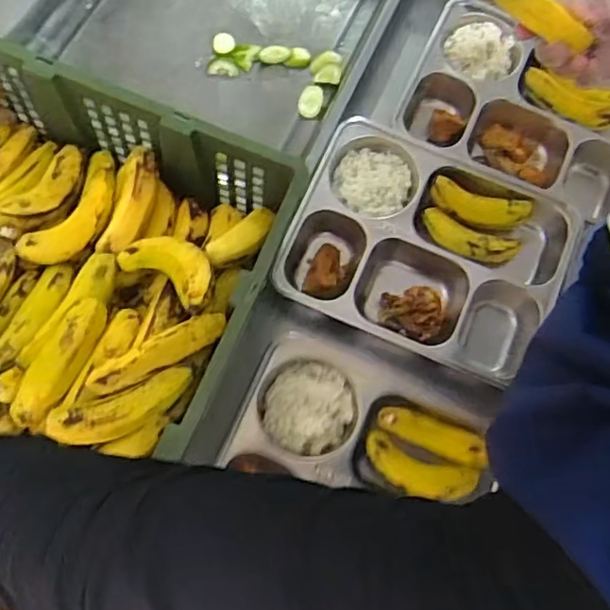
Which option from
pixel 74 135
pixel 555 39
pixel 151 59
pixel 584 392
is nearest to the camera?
pixel 584 392

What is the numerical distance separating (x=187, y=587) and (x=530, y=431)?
0.146m

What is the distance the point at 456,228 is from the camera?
2.138 ft

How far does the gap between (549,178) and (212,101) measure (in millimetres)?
403

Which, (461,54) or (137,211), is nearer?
(137,211)

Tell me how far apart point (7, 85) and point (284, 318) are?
358mm

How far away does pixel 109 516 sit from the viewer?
0.872ft

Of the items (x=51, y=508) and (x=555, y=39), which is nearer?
(x=51, y=508)

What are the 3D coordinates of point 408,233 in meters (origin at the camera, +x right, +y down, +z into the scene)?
(0.110, -0.076, 0.644)

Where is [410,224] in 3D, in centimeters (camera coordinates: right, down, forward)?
(11.3, -8.6, 64.8)

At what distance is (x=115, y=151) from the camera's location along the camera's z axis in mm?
602

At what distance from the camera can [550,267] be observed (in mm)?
672

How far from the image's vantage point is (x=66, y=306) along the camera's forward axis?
1.607 ft

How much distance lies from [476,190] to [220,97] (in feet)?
1.056

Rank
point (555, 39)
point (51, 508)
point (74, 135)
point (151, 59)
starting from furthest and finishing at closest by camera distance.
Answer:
point (151, 59), point (74, 135), point (555, 39), point (51, 508)

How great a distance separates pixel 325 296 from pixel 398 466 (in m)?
0.185

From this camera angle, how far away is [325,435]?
22.82 inches

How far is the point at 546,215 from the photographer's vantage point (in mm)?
657

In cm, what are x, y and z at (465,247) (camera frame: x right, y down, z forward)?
(17.1, -6.1, 64.5)

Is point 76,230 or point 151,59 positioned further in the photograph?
point 151,59

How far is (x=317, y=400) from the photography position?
579 mm

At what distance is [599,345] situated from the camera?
0.257m

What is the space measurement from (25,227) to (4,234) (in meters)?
0.026
